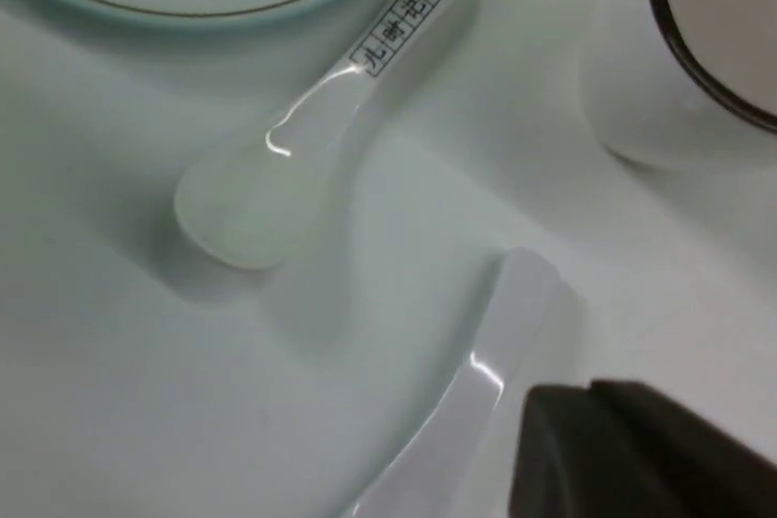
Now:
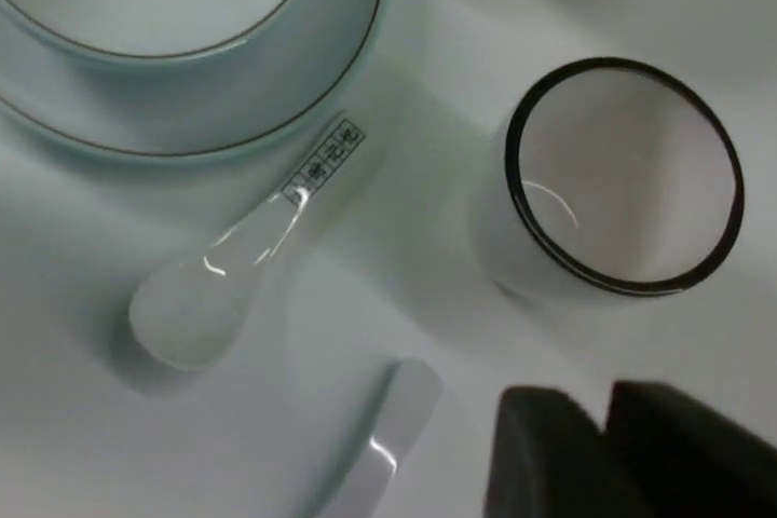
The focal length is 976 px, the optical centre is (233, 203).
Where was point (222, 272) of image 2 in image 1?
[287, 152]
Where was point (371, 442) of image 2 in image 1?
[472, 356]
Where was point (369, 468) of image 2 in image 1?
[469, 391]
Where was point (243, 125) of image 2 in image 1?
out of view
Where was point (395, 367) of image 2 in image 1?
[500, 260]
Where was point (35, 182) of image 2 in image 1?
[52, 57]
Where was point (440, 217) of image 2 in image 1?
[544, 81]
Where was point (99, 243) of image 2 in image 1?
[133, 126]
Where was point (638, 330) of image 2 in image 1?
out of view
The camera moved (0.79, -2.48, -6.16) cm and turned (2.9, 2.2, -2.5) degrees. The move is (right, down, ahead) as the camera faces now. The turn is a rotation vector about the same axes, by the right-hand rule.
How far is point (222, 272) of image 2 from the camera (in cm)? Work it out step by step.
Same point in image 1: (287, 152)
Lens distortion: small
Without the rotation = (287, 152) rotated by (-2.9, -2.2, 2.5) degrees = (251, 203)
Parallax in y = 203 − 272 = -69 px
Pixels from centre = 203 − 203 = 0 px
Depth = (focal length × move down − pixels from centre × move ahead) ÷ parallax = (976 × (-2.48) − 0 × (-6.16)) ÷ (-69) = (-2420.48 − 0) ÷ (-69) = -2420.48 ÷ (-69) = 35.1 cm
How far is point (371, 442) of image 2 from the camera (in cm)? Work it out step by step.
Same point in image 1: (472, 356)
Lens distortion: small
Without the rotation = (472, 356) rotated by (-2.9, -2.2, 2.5) degrees = (427, 415)
Parallax in x = 427 − 371 = 56 px
Pixels from centre = 427 − 233 = 194 px
Depth = (focal length × move right − pixels from centre × move ahead) ÷ parallax = (976 × 0.79 − 194 × (-6.16)) ÷ 56 = (771.04 − (-1195.04)) ÷ 56 = 1966.08 ÷ 56 = 35.1 cm
